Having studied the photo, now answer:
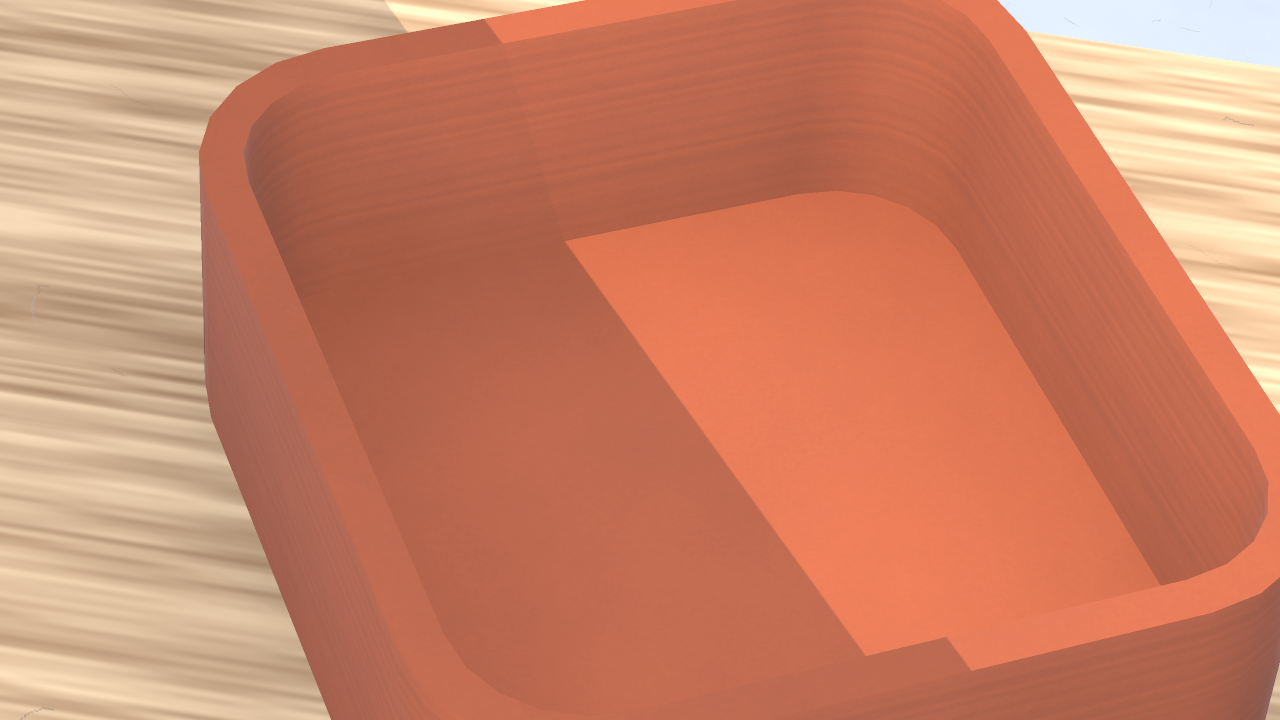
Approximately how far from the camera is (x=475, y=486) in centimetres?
57.3

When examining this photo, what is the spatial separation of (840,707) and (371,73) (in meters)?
0.134

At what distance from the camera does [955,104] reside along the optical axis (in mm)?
602

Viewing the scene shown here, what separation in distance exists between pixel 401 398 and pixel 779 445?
56 mm

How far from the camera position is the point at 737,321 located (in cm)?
60.2

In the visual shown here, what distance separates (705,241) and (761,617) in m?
0.078

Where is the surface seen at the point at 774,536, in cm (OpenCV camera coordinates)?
(1.9, 2.5, 57.0)

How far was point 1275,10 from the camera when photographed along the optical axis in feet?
5.795

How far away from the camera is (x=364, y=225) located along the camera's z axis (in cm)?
59.5

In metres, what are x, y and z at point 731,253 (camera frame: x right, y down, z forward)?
(0.014, -0.016, 0.612)

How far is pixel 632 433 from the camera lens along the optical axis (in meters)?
0.583

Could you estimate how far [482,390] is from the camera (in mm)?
588

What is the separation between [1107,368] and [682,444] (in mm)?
63

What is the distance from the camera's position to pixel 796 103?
23.99 inches

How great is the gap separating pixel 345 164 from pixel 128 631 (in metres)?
0.079

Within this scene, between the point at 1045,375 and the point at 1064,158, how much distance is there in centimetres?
3.9

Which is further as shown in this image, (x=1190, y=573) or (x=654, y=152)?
(x=654, y=152)

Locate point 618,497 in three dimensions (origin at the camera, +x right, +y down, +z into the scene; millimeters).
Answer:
(-3, 20, 573)

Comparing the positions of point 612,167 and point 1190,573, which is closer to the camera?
point 1190,573

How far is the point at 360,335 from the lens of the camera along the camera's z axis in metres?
0.595

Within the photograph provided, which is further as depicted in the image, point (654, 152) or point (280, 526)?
point (654, 152)
